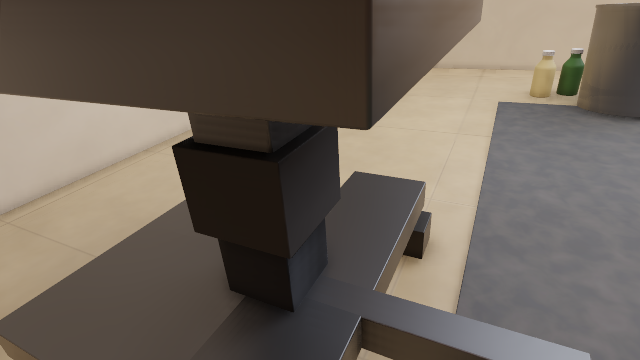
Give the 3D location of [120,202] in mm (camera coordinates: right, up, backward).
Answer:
(-508, -57, -916)

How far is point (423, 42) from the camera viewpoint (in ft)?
0.50

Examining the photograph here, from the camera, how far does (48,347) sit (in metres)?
0.37

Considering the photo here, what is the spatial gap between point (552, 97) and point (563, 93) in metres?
0.05

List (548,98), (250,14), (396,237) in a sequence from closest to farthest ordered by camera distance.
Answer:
(250,14), (396,237), (548,98)

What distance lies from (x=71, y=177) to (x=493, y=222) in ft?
3.65

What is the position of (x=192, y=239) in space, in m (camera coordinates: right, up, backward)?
(-0.188, -0.088, -0.529)

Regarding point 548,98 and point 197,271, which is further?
point 548,98

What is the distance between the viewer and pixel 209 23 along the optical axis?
0.381 ft

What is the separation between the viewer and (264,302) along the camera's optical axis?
1.346 feet

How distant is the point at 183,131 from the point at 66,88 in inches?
50.52

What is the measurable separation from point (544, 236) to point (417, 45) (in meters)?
0.67

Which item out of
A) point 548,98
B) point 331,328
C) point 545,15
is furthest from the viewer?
point 545,15

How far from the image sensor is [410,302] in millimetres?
397

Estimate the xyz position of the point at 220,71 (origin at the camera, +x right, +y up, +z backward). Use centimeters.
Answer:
(-3.4, 3.7, -12.3)

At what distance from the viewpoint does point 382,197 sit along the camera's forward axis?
1.971ft

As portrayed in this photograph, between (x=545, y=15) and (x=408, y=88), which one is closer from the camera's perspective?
(x=408, y=88)

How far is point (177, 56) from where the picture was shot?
0.13 metres

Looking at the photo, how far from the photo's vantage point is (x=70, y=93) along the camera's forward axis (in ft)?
0.55

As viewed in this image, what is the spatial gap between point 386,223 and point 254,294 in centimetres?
22.2

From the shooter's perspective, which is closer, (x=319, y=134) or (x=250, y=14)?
(x=250, y=14)

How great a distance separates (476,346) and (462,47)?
203.9cm

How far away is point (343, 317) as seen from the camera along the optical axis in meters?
0.38
